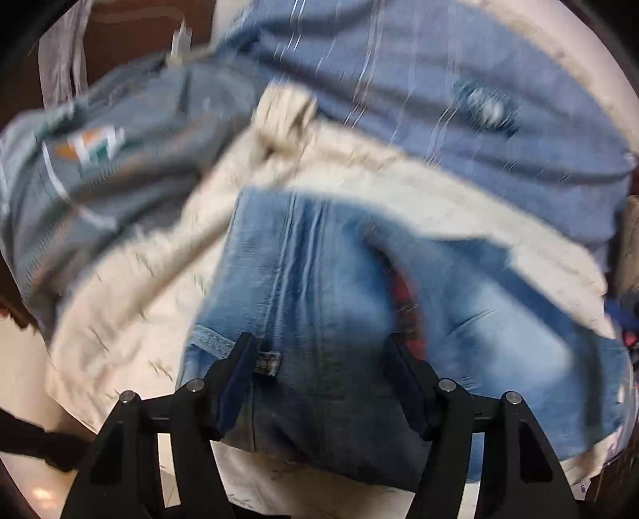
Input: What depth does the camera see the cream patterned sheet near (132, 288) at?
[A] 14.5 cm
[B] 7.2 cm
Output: A
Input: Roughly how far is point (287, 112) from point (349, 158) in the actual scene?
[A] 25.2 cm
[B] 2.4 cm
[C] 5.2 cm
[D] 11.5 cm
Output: D
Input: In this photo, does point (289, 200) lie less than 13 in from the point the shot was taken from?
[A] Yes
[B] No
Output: A
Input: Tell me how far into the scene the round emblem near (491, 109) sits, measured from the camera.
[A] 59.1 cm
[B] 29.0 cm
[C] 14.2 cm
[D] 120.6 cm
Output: B
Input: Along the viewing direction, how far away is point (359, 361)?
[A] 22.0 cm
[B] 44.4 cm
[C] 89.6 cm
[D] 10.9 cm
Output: D
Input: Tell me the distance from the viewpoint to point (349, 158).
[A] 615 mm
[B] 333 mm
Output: B
